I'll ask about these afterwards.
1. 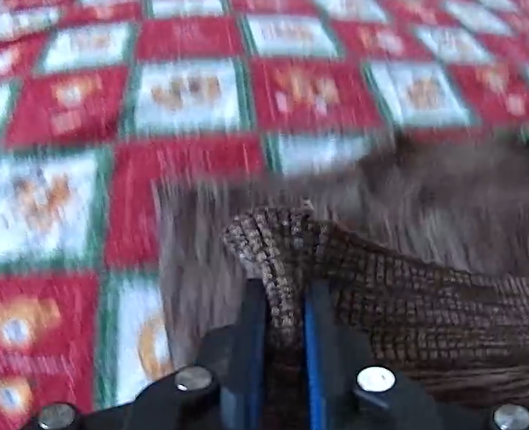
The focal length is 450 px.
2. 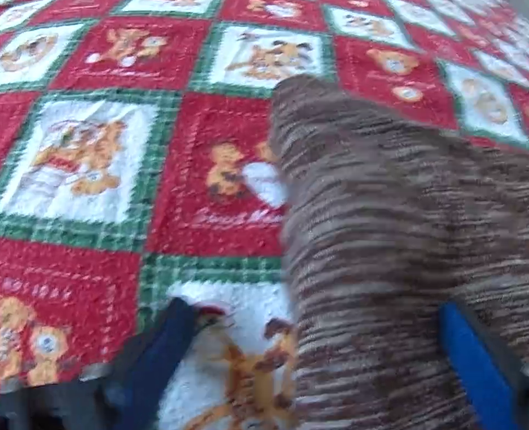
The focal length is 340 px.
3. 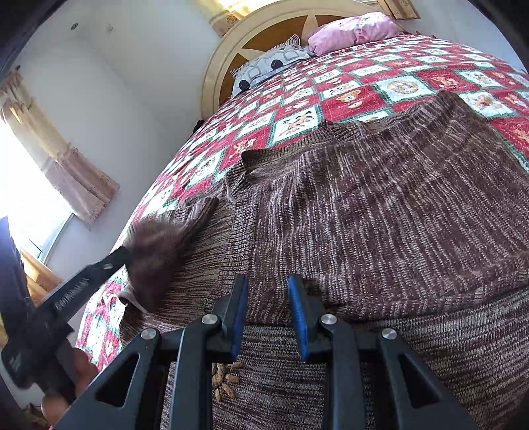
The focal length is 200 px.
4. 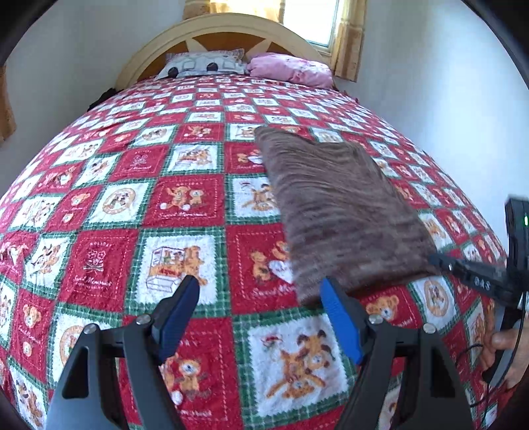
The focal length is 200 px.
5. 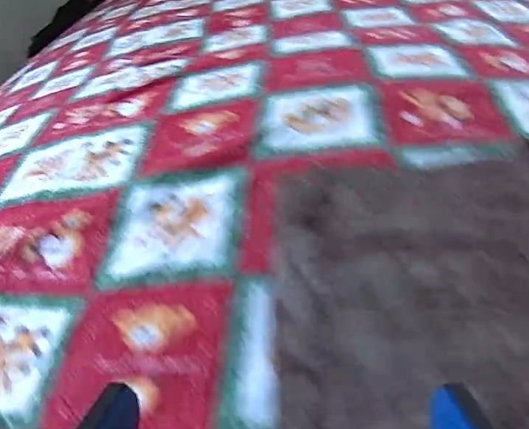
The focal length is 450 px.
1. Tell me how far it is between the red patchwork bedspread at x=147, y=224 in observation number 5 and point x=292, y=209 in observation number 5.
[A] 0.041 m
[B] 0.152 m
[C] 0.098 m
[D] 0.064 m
C
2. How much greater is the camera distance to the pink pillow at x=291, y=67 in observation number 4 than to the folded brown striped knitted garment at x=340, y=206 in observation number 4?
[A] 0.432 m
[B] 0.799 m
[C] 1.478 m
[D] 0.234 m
B
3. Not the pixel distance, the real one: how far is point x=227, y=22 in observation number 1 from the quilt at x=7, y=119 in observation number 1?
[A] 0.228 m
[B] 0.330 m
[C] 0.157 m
A
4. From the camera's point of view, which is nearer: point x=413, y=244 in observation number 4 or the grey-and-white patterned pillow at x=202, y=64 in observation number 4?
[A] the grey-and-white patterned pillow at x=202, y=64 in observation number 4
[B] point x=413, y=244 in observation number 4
B
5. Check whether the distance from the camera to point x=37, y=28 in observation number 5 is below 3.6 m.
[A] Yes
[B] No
A
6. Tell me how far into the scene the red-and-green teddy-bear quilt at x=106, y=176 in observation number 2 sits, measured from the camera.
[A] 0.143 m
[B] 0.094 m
A
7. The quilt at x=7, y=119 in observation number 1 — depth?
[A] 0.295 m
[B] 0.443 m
A
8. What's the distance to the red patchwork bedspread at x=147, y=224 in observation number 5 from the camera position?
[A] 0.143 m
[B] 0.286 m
B
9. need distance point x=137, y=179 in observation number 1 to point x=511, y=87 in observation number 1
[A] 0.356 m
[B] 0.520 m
A
